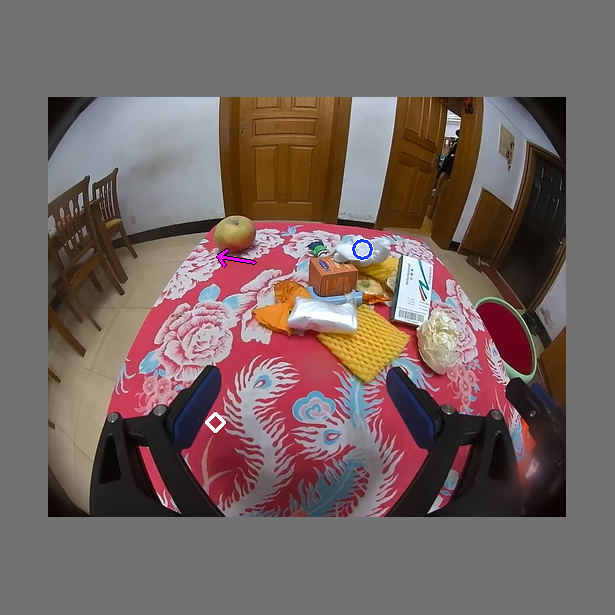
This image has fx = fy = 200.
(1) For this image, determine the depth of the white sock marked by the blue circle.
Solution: About 23.6 cm.
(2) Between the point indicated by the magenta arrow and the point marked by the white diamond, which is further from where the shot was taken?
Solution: Probably the point indicated by the magenta arrow.
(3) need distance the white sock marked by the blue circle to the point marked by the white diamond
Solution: That's roughly 25.2 cm.
